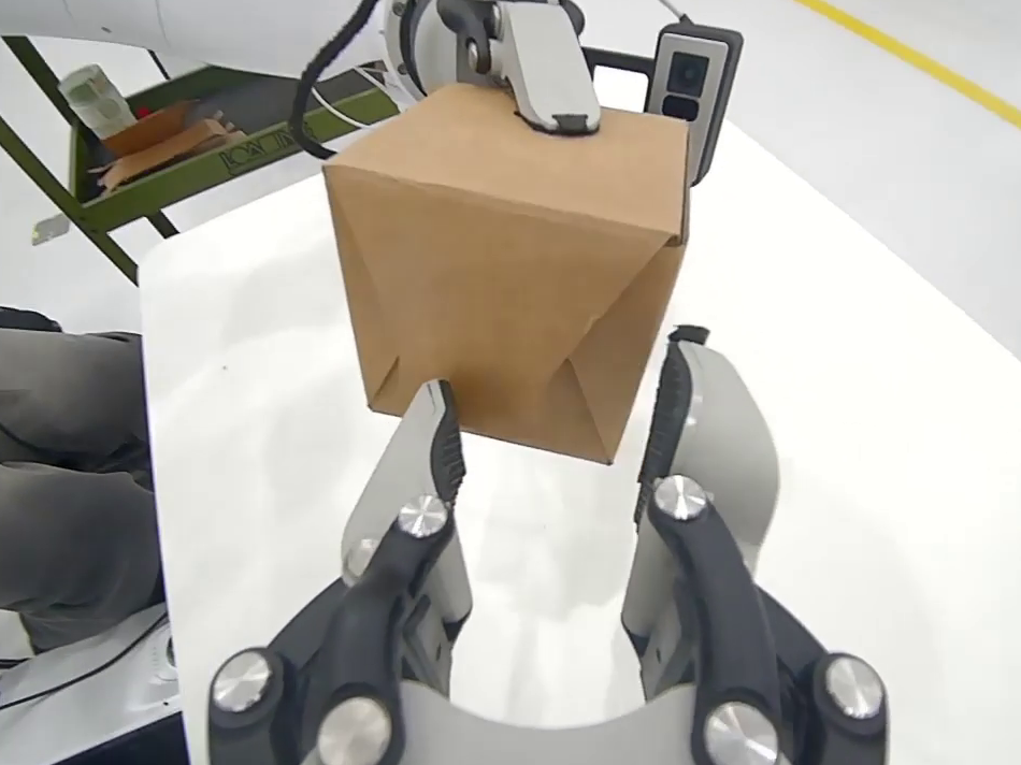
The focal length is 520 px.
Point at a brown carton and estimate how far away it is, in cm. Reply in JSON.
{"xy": [507, 262], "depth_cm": 12.2}
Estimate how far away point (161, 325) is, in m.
0.433
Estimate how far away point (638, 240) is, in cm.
11.3
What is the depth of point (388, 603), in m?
0.072
